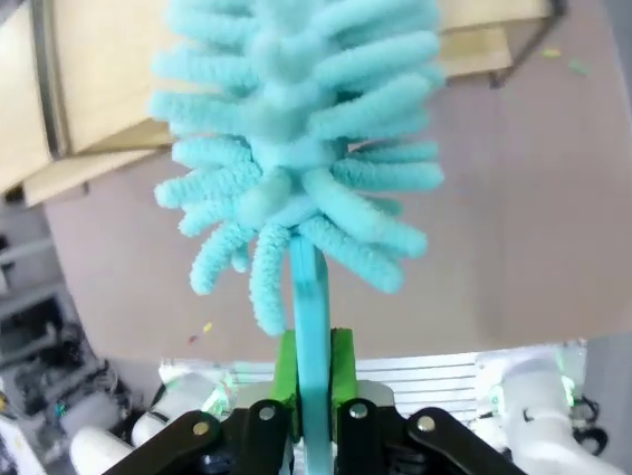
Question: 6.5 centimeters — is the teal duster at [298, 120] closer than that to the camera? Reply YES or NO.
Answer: NO

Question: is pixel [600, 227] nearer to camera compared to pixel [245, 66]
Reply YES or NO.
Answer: NO

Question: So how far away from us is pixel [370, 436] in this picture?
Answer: Maybe 9.1 centimeters.

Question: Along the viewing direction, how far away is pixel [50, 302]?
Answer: About 194.7 centimeters from the camera.

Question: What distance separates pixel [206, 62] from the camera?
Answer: It's about 9.8 centimeters away.

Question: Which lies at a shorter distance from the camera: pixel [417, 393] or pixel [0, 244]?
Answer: Pixel [417, 393] is closest.

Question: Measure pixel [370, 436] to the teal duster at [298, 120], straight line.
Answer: About 7.9 centimeters apart.

